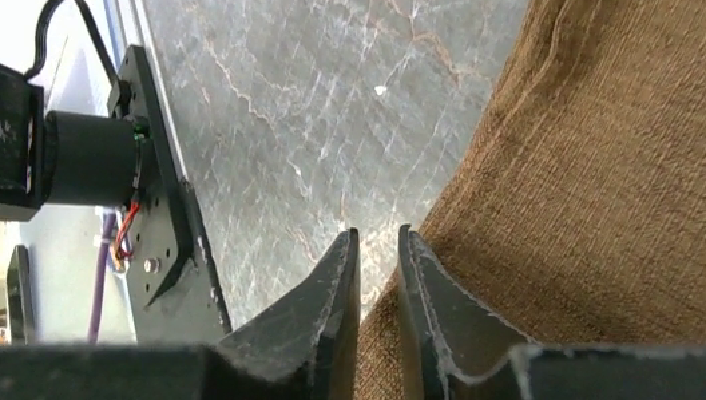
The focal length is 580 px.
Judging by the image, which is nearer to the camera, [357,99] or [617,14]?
[617,14]

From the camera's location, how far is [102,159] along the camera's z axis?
385mm

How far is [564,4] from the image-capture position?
0.138 m

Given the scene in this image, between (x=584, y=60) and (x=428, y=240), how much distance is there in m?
0.061

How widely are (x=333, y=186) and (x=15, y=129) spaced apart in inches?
8.33

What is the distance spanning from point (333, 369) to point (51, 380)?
4.8 cm

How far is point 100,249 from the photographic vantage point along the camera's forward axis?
1.561 feet

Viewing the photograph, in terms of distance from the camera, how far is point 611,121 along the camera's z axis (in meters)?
0.133

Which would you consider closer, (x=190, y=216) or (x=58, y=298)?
(x=190, y=216)

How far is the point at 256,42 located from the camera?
314 millimetres

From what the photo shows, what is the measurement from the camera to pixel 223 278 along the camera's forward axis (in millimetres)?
328

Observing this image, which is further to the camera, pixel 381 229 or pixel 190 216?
pixel 190 216

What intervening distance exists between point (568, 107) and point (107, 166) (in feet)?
1.074

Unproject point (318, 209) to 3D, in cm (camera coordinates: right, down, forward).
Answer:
(-1.5, 0.4, 25.9)

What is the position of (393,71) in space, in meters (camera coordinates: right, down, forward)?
(0.016, -0.050, 0.224)

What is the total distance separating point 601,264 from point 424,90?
0.100 meters

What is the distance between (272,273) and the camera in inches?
11.35

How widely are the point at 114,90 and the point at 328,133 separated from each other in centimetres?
26.6

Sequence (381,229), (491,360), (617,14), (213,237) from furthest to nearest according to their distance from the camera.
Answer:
(213,237) → (381,229) → (617,14) → (491,360)

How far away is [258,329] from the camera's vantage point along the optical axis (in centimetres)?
8.6

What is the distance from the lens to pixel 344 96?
0.248m

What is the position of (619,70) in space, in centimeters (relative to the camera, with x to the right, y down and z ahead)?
(6.3, -3.1, 13.2)

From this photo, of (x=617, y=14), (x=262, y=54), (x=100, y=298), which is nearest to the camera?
(x=617, y=14)
